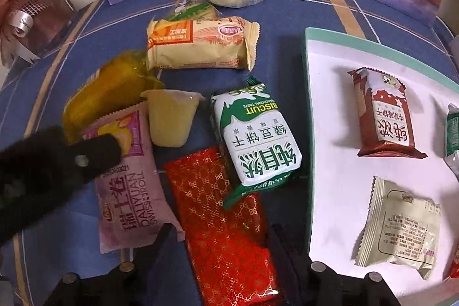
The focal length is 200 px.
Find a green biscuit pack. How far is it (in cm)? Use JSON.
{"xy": [260, 150], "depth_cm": 11.3}
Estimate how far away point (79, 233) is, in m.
0.156
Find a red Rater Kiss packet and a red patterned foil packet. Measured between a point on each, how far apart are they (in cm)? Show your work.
Red Rater Kiss packet: at (387, 135), depth ≈ 10.2 cm
Red patterned foil packet: at (234, 270), depth ≈ 12.1 cm
Offset across the image ≈ 13.6 cm
Depth offset = 12.1 − 10.2 = 1.9 cm
Total distance = √(offset across the image² + depth offset²) = √(13.6² + 1.9²) = 13.7 cm
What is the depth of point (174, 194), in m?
0.139
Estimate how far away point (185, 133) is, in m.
0.136
